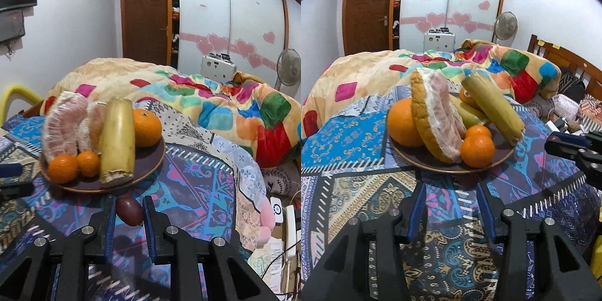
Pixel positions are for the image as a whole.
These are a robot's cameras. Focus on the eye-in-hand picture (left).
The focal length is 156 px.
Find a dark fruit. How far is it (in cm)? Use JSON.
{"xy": [129, 210], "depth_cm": 11.2}
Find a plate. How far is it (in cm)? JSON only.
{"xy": [152, 157], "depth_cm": 21.4}
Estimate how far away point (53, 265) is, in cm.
5.9
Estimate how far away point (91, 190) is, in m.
0.164
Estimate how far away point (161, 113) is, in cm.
39.1
